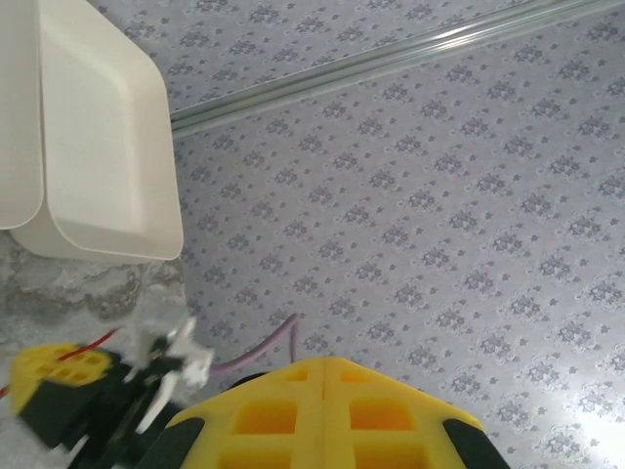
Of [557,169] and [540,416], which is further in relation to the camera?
[557,169]

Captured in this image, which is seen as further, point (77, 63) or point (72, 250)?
point (77, 63)

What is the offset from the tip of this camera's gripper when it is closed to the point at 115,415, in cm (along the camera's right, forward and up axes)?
(-14.4, 17.5, -9.2)

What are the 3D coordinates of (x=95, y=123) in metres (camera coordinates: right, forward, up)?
(-0.354, 0.605, 0.177)

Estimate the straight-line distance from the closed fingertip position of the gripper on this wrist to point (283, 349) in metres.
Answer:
0.702

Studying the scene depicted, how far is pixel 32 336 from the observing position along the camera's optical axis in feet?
1.424

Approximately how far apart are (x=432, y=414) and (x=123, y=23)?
72.0 cm

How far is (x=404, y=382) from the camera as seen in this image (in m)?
0.704

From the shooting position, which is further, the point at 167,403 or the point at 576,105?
the point at 576,105

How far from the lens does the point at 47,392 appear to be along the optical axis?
0.259m

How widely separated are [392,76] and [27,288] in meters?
0.720

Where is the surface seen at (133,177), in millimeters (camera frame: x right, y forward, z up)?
(-321, 665, 101)

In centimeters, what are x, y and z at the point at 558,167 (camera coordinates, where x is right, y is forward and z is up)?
(44.0, 69.3, 12.3)

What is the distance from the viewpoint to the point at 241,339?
787 mm

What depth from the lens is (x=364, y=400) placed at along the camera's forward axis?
0.232ft

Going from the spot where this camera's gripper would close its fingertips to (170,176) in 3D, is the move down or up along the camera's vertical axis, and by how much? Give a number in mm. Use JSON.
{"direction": "up", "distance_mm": 136}

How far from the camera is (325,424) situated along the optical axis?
0.202 ft

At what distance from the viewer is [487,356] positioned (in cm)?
67.8

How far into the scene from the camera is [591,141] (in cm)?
68.5

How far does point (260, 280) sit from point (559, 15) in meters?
0.776

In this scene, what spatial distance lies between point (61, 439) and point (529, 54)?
900 millimetres

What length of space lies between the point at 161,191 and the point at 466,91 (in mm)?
608

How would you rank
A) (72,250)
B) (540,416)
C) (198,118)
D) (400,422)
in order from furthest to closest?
(198,118), (540,416), (72,250), (400,422)

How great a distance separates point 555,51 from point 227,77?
2.097 feet

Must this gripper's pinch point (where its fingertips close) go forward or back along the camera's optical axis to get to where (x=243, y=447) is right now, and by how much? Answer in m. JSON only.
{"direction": "back", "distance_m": 0.034}

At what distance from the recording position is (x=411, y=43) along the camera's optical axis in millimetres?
760

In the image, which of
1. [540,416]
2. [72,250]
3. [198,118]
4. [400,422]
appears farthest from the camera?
[198,118]
